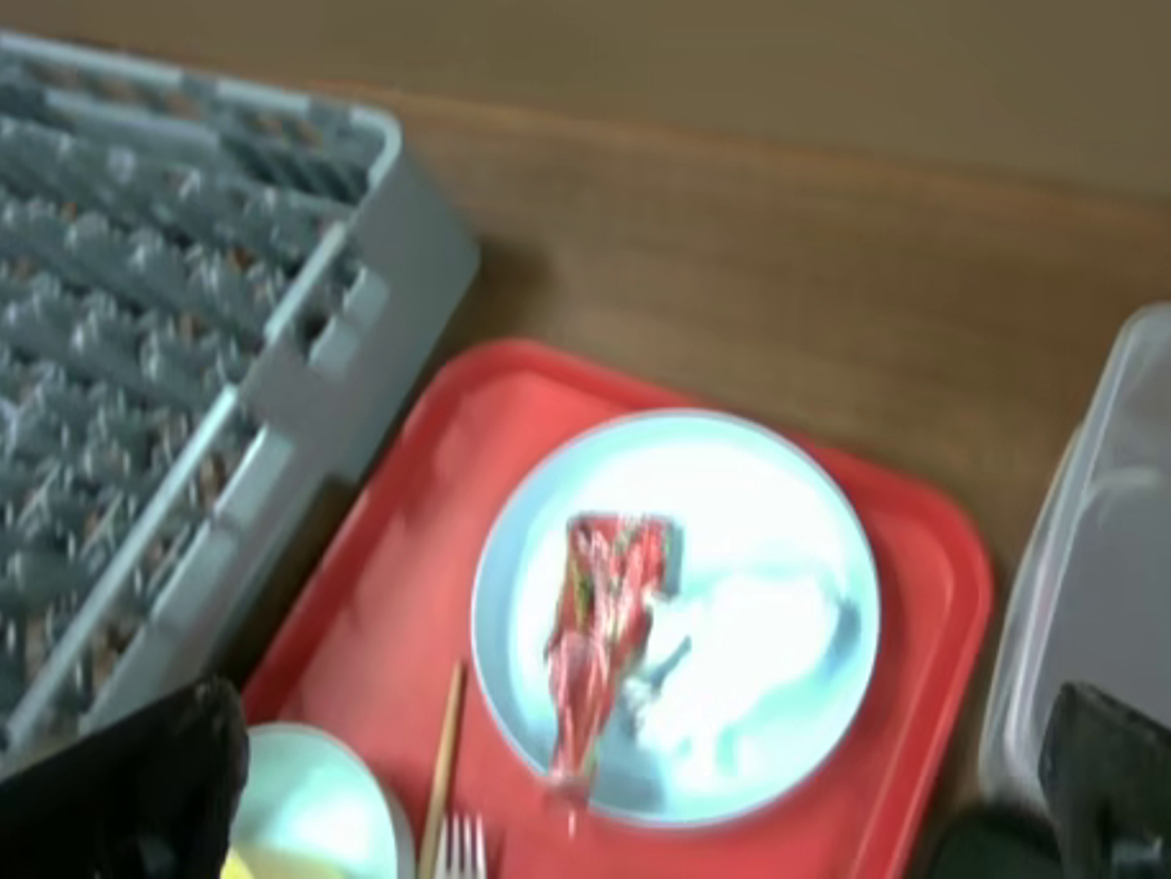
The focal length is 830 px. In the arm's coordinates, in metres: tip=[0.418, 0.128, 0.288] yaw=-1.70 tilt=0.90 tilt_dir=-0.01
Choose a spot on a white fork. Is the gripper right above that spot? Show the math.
White fork: pixel (459, 826)
Going straight down, the gripper lands at: (737, 800)
Error right in the picture ≈ -0.123 m
Error up in the picture ≈ -0.011 m
Picture right, in the arm's axes = (cos(yaw), sin(yaw)) = (cos(-1.70), sin(-1.70)) = (-0.129, -0.992)
Picture up, in the arm's axes = (-sin(yaw), cos(yaw)) = (0.992, -0.129)
Move = error right × picture right + error up × picture up = -0.123 × (-0.129, -0.992) + (-0.011) × (0.992, -0.129) = (0.005, 0.123) m
Goal = tip + move = (0.418, 0.128) + (0.005, 0.123) = (0.423, 0.251) m
Distance to move = √(0.005² + 0.123²) = 0.123 m
Lined up (within 0.02 m)? 0.123 ≥ 0.02, so no
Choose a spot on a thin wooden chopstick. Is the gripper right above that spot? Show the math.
Thin wooden chopstick: pixel (454, 698)
Going straight down, the gripper lands at: (737, 800)
Error right in the picture ≈ -0.131 m
Error up in the picture ≈ 0.044 m
Picture right, in the arm's axes = (cos(yaw), sin(yaw)) = (cos(-1.70), sin(-1.70)) = (-0.129, -0.992)
Picture up, in the arm's axes = (-sin(yaw), cos(yaw)) = (0.992, -0.129)
Move = error right × picture right + error up × picture up = -0.131 × (-0.129, -0.992) + 0.044 × (0.992, -0.129) = (0.061, 0.124) m
Goal = tip + move = (0.418, 0.128) + (0.061, 0.124) = (0.479, 0.252) m
Distance to move = √(0.061² + 0.124²) = 0.138 m
Lined up (within 0.02 m)? 0.138 ≥ 0.02, so no
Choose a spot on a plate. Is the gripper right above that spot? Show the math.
Plate: pixel (693, 467)
Going straight down, the gripper lands at: (737, 800)
Error right in the picture ≈ -0.016 m
Error up in the picture ≈ 0.149 m
Picture right, in the arm's axes = (cos(yaw), sin(yaw)) = (cos(-1.70), sin(-1.70)) = (-0.129, -0.992)
Picture up, in the arm's axes = (-sin(yaw), cos(yaw)) = (0.992, -0.129)
Move = error right × picture right + error up × picture up = -0.016 × (-0.129, -0.992) + 0.149 × (0.992, -0.129) = (0.150, -0.003) m
Goal = tip + move = (0.418, 0.128) + (0.150, -0.003) = (0.568, 0.125) m
Distance to move = √(0.150² + (-0.003)²) = 0.150 m
Lined up (within 0.02 m)? 0.150 ≥ 0.02, so no
